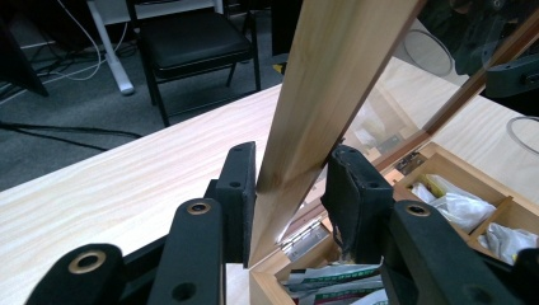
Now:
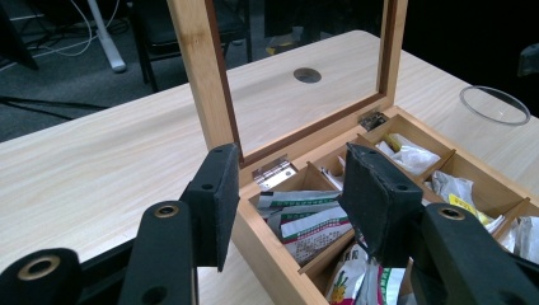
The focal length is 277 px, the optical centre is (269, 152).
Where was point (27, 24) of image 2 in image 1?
[39, 51]
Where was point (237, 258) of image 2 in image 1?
out of view
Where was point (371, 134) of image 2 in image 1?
[408, 177]
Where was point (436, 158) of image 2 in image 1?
[491, 208]
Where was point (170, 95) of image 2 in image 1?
[179, 131]
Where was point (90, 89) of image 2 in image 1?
[99, 113]
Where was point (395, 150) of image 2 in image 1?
[437, 195]
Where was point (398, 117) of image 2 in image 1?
[437, 156]
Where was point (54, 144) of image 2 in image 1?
[53, 193]
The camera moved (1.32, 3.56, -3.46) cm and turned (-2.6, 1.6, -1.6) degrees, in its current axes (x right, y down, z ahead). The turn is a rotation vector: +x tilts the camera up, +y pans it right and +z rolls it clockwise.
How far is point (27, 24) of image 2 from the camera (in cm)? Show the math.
In image 1: (39, 51)
Lens distortion: small
Corrected for the turn = (39, 51) rotated by (2.6, -1.6, 1.6) degrees = (24, 27)
Disparity in x = 24 - 27 = -3 px, too small to triangulate
Depth ≈ 171.0 cm
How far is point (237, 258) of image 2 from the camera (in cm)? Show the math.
In image 1: out of view, so can't triangulate
Depth ≈ 26.3 cm
